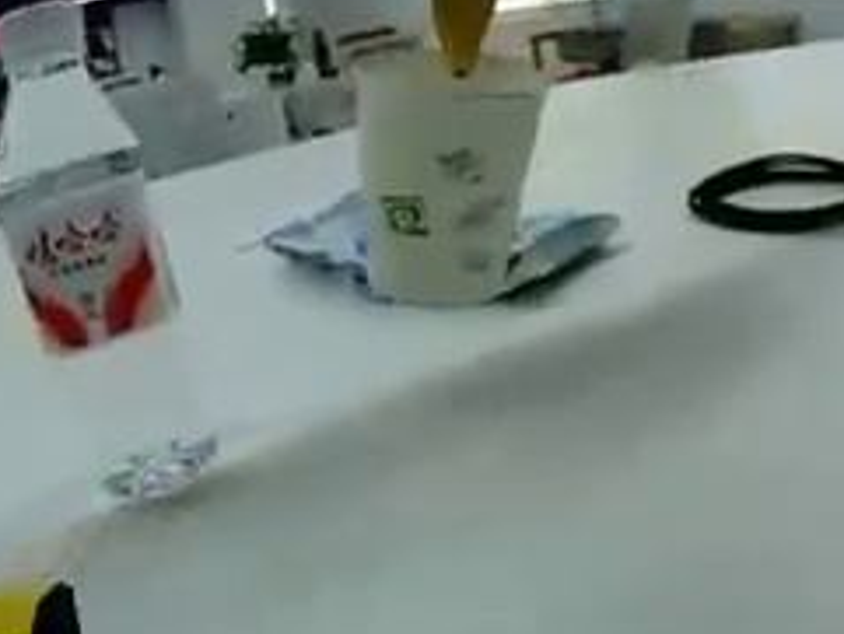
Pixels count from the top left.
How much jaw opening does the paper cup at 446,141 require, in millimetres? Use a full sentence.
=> A gripper closing on the paper cup at 446,141 needs an opening of about 55mm.
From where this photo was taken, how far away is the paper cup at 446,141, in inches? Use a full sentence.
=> Looking through the camera, the paper cup at 446,141 is about 9.3in away.
